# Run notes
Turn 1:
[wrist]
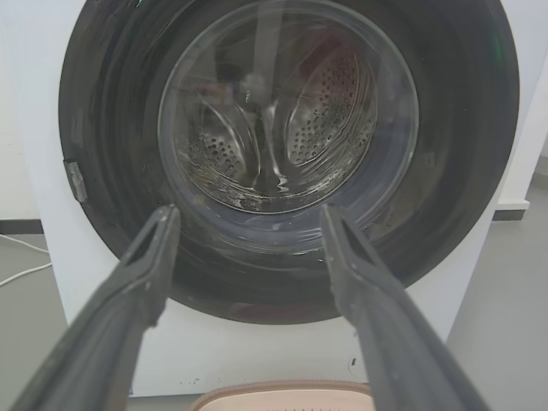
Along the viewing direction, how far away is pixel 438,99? 39.9cm
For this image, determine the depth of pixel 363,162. 51.2cm
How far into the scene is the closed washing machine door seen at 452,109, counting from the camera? 39.9cm
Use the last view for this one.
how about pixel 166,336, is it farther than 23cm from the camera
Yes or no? yes
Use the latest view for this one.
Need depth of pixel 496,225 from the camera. 124.8cm
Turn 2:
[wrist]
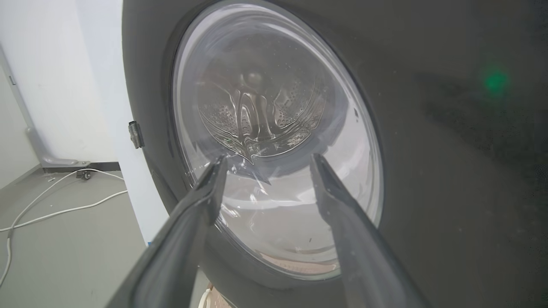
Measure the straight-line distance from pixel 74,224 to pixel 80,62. 62.7cm
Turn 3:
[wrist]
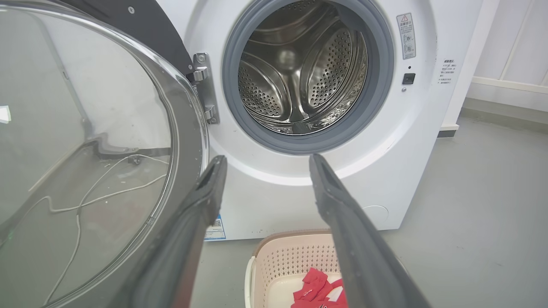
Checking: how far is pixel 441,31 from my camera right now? 36.3cm
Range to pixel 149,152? 29.2cm
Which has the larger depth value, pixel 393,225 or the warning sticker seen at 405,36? pixel 393,225
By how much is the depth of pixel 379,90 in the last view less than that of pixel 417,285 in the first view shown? 12.6cm
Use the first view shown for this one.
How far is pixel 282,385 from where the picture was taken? 51.7cm
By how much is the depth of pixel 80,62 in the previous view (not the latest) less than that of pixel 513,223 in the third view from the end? 46.8cm
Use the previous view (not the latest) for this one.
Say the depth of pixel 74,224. 73.9cm
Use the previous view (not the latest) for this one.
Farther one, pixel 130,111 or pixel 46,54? pixel 46,54
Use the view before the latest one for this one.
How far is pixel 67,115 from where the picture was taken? 89.2cm
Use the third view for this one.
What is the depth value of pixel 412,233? 66.2cm
